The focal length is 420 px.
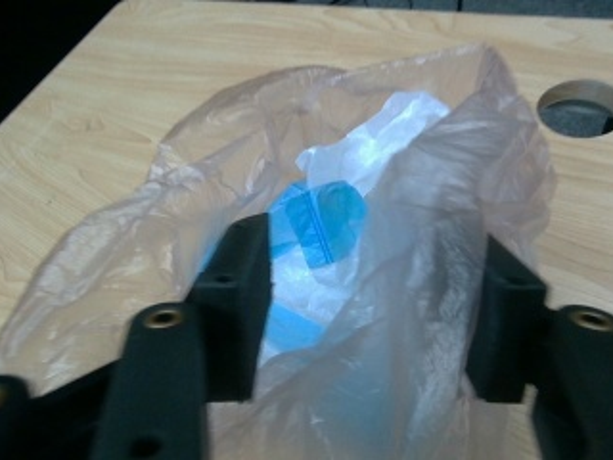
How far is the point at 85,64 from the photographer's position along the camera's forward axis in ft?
1.607

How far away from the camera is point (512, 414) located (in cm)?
19.1

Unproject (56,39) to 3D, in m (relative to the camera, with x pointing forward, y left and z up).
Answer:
(0.635, 0.382, 0.292)

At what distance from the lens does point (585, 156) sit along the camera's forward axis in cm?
24.3

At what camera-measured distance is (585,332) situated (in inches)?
2.50

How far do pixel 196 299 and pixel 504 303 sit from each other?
0.054m

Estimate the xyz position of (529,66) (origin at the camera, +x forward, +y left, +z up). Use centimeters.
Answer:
(29.0, -15.7, 11.5)

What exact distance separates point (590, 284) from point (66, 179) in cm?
41.4

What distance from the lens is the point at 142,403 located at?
2.02 inches

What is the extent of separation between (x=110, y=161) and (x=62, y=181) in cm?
5.1

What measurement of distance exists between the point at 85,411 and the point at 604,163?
0.278 metres

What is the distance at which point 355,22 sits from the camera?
374 mm

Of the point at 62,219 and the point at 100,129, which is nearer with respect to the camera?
the point at 62,219

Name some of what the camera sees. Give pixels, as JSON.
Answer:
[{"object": "blue packet", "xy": [317, 225]}, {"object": "bag", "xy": [403, 192]}]

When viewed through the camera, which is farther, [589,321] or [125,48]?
[125,48]

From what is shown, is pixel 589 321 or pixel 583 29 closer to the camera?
pixel 589 321

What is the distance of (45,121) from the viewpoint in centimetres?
45.0

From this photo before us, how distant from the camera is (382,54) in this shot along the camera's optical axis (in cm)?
34.2
